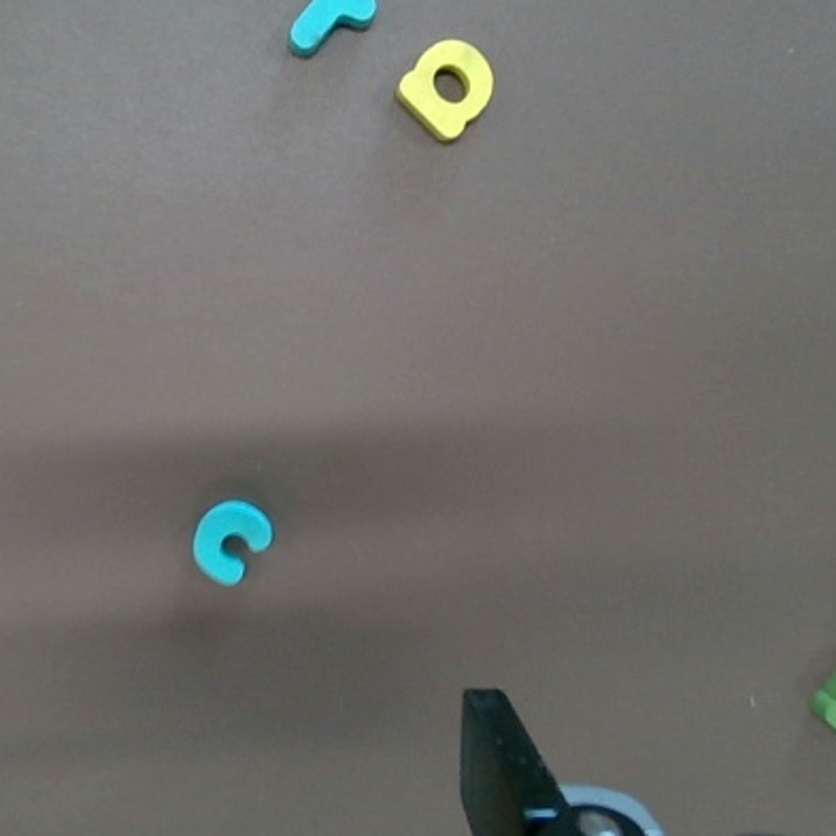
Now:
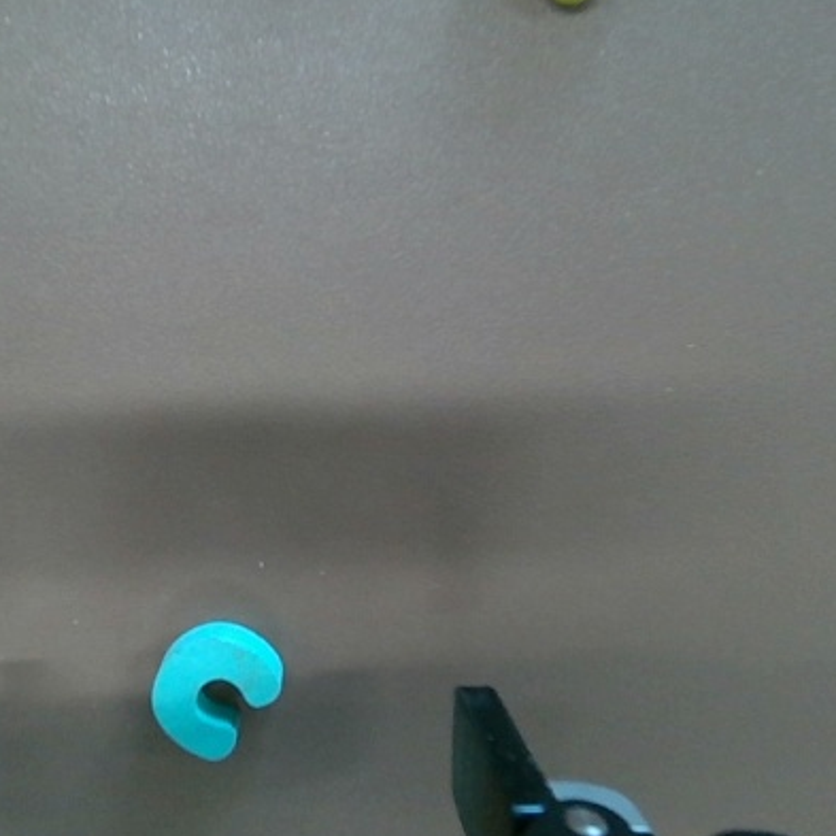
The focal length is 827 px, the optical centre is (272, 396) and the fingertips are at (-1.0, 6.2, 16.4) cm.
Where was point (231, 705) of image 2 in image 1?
[240, 551]
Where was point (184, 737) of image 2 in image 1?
[212, 569]
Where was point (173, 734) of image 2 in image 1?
[205, 568]
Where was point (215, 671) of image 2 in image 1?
[231, 528]
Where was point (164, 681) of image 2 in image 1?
[200, 535]
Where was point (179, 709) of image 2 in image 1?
[209, 552]
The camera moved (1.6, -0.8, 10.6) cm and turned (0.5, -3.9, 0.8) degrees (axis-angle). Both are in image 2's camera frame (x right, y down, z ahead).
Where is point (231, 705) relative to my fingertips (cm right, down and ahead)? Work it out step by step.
In image 1: (240, 551)
Lens distortion: small
Without the rotation = (240, 551) rotated by (-0.5, 3.9, -0.8) degrees = (299, 558)
Disparity in y = 558 - 705 = -147 px
Pixels from centre = 558 - 396 = 162 px
Depth = (focal length * move down - pixels from centre * move ahead) / disparity = (827 * (-0.8) - 162 * 10.6) / (-147) = (-661.6 - 1717.2) / (-147) = -2378.8 / (-147) = 16.2 cm
Right of the camera = (x - centre x) * depth / focal length = (231 - 272) * 16.2 / 827 = -0.8 cm
Down from the camera = (y - centre y) * depth / focal length = (705 - 396) * 16.2 / 827 = 6.1 cm
Offset = (right, down, depth) - fingertips = (-0.8, 6.1, 16.2) - (-1.0, 6.2, 16.4) = (0.2, -0.1, -0.2) cm
Between the fingers? yes
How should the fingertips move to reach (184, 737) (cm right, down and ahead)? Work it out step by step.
In image 1: (212, 569)
Lens distortion: small
Without the rotation = (212, 569) rotated by (-0.5, 3.9, -0.8) degrees = (271, 577)
Disparity in y = 577 - 737 = -160 px
Pixels from centre = 577 - 396 = 181 px
Depth = (focal length * move down - pixels from centre * move ahead) / disparity = (827 * (-0.8) - 181 * 10.6) / (-160) = (-661.6 - 1918.6) / (-160) = -2580.2 / (-160) = 16.1 cm
Right of the camera = (x - centre x) * depth / focal length = (184 - 272) * 16.1 / 827 = -1.7 cm
Down from the camera = (y - centre y) * depth / focal length = (737 - 396) * 16.1 / 827 = 6.6 cm
Offset = (right, down, depth) - fingertips = (-1.7, 6.6, 16.1) - (-1.0, 6.2, 16.4) = (-0.7, 0.4, -0.3) cm
Between the fingers? yes
